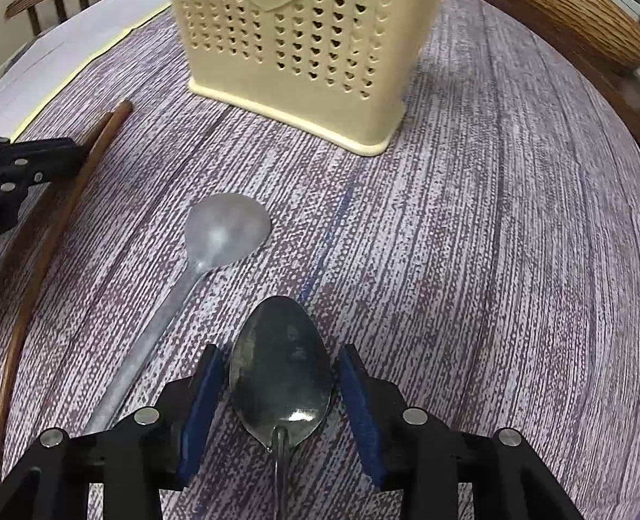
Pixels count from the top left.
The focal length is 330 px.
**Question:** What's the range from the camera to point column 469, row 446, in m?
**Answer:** 0.068 meters

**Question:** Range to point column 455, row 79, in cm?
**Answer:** 22.1 centimeters

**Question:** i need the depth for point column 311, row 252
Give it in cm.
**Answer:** 14.6 centimeters

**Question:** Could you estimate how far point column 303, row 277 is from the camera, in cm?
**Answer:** 14.1 centimeters

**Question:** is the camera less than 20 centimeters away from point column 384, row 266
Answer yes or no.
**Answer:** yes

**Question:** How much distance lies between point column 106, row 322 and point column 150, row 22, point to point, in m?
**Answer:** 0.291 meters

